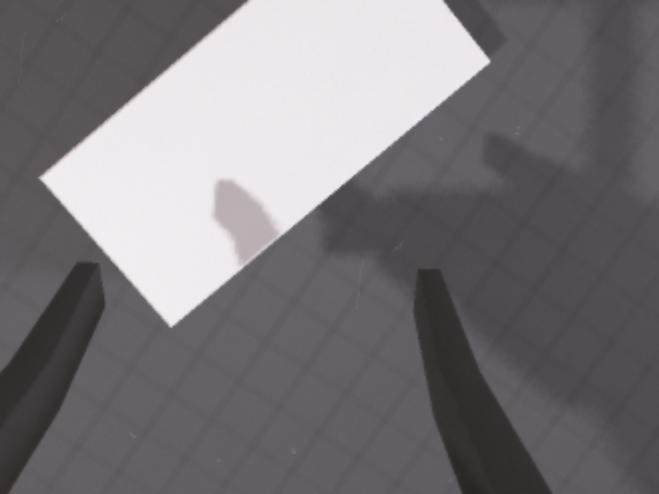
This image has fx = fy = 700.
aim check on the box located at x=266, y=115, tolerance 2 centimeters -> Yes
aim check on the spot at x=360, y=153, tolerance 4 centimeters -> Yes
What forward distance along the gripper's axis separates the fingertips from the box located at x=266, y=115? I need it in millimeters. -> That'd be 72 millimeters.
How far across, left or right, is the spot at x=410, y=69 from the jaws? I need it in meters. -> Roughly 0.038 meters to the right.
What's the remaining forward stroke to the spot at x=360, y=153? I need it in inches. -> The spot at x=360, y=153: 2.7 inches.
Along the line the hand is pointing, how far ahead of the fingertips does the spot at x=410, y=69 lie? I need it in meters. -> 0.079 meters more.
